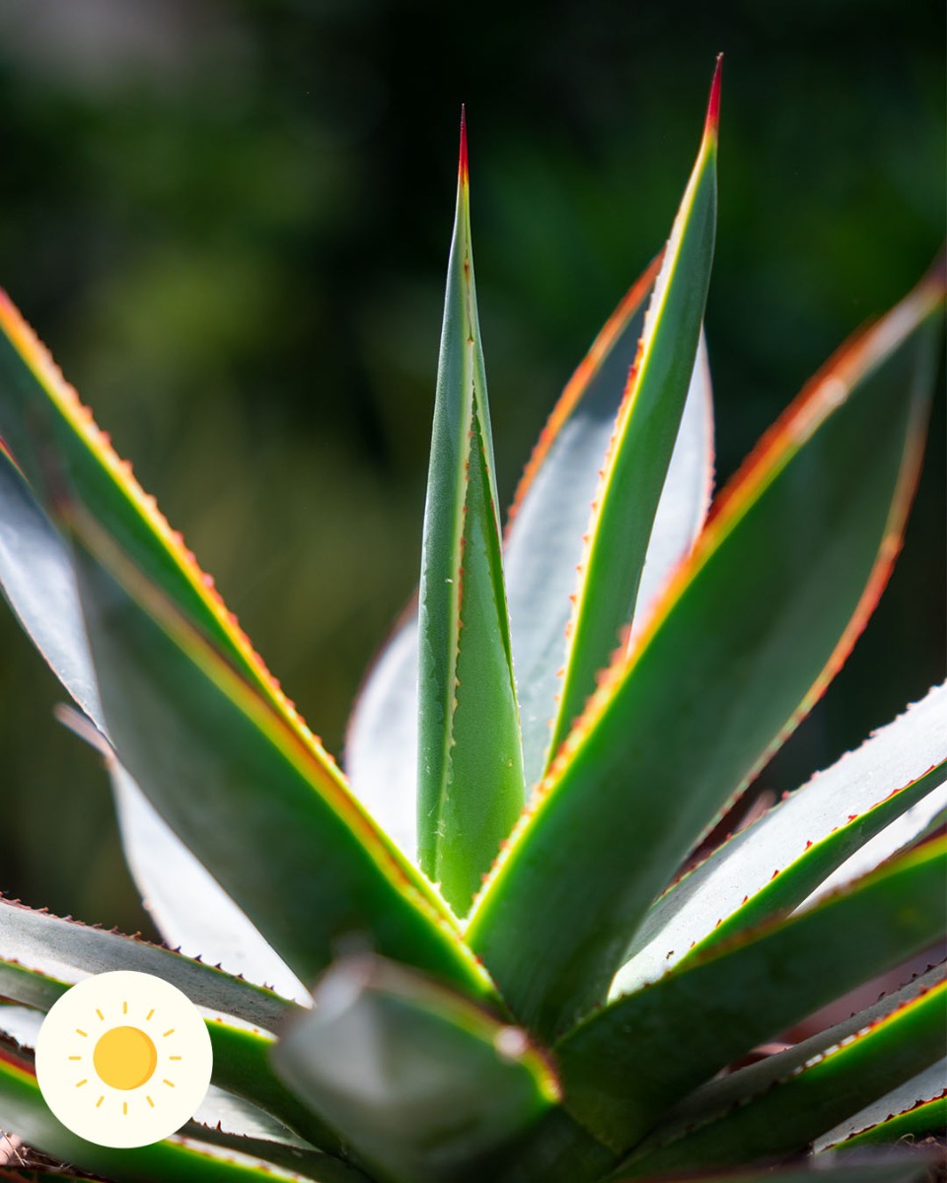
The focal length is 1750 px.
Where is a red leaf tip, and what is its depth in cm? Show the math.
Location: (714, 101)
Edge pixels: (709, 135), (720, 53)
Size in pixels = sqrt((720 - 709)^2 + (135 - 53)^2) = 83 px
True size: about 2.1 cm
Distance from the camera = focal length * true size / size in pixels = 1750 * 2.1 / 83 = 44.3 cm
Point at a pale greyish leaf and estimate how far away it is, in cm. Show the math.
Location: (185, 886)
Edge pixels: (110, 765), (304, 1005)
Size in pixels = sqrt((304 - 110)^2 + (1005 - 765)^2) = 309 px
True size: about 9.1 cm
Distance from the camera = focal length * true size / size in pixels = 1750 * 9.1 / 309 = 51.5 cm
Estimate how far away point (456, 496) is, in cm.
42.8
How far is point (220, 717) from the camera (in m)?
0.349
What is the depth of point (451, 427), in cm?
42.7
